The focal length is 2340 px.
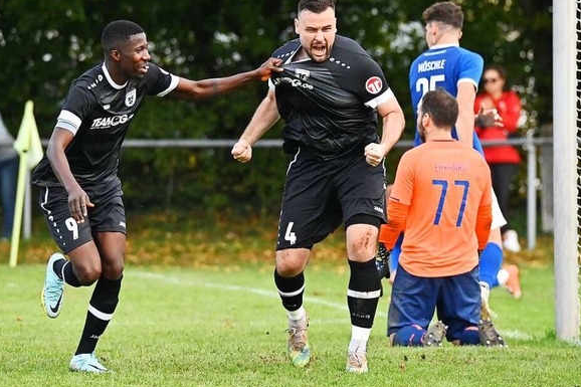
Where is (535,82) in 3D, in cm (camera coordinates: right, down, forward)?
(433, -196, 4135)

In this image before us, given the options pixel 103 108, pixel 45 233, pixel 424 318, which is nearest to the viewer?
pixel 103 108

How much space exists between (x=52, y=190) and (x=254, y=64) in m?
26.2

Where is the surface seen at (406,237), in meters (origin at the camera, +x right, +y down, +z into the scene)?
(0.85, 0.32, 17.10)

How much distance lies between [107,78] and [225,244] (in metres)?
21.8

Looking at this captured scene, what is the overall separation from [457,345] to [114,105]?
4.04 m

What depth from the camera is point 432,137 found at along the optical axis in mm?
16970

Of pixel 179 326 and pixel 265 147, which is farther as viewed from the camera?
pixel 265 147

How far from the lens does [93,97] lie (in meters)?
13.9

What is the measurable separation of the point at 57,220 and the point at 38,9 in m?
23.9

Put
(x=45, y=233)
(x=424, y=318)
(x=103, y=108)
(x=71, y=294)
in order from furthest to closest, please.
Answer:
(x=45, y=233)
(x=71, y=294)
(x=424, y=318)
(x=103, y=108)

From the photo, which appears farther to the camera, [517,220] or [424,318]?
[517,220]

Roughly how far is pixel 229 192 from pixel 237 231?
2799mm

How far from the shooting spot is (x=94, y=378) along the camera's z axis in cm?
1341

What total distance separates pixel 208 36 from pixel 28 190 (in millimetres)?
6976

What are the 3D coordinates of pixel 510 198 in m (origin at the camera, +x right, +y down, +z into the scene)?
(4.00, 0.09, 42.51)

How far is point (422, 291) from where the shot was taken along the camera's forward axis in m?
17.0

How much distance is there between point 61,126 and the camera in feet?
44.9

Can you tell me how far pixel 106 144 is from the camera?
14481 mm

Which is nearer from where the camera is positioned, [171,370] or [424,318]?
[171,370]

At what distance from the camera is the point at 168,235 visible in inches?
1471

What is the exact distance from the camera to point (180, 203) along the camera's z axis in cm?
4047

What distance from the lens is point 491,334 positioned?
16.8 m
